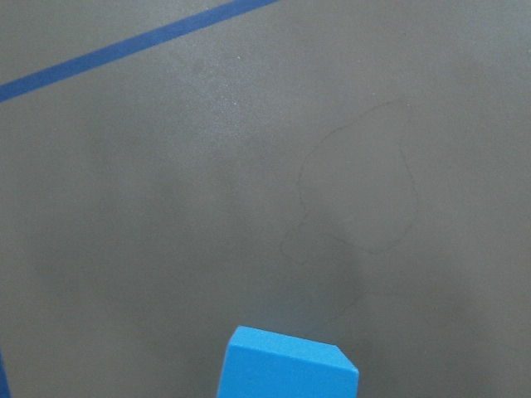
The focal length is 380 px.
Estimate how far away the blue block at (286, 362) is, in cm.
14.9
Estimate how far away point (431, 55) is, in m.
0.22
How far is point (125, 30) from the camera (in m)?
0.22
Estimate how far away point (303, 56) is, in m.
0.22
